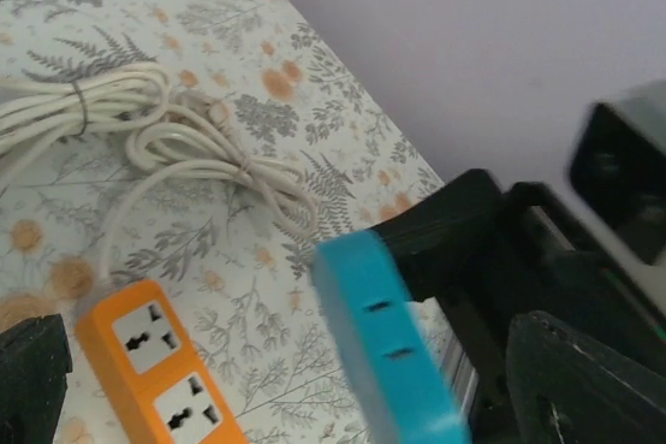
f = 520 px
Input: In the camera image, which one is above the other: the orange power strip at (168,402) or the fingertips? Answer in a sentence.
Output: The fingertips appear above the orange power strip at (168,402) in the camera image.
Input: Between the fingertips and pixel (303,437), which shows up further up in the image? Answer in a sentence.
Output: In the image, the fingertips appear further up.
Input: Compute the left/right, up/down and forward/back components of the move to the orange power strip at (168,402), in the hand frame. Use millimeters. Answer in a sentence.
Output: The move is 65 millimetres left, 183 millimetres down and 136 millimetres forward.
